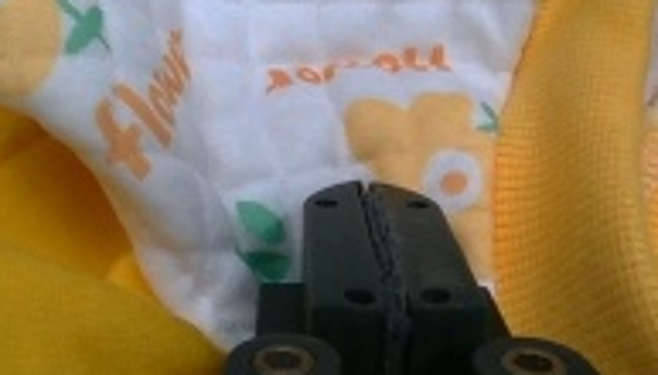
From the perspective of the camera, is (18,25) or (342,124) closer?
(18,25)

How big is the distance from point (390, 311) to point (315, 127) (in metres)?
0.032

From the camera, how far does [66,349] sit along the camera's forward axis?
3.40 inches

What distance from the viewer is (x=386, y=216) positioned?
0.300ft

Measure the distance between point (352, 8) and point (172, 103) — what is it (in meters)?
0.031

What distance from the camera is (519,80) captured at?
0.107 meters

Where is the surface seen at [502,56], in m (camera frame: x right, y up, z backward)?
(0.025, 0.019, -0.109)

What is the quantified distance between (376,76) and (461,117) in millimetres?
13

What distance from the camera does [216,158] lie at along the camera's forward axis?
0.098 meters

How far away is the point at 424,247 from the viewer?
0.282 ft

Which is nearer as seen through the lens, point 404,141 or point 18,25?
point 18,25

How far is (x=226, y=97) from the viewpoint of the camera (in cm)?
10.1

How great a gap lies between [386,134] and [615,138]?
0.094ft

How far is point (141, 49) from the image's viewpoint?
90mm

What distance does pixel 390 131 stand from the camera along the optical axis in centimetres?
10.1

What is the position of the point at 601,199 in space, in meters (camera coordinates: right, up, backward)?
(0.033, -0.002, -0.091)

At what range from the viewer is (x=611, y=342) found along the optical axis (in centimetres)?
9.0

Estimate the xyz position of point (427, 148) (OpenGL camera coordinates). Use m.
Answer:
(0.013, 0.005, -0.100)

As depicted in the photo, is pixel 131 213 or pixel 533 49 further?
pixel 533 49
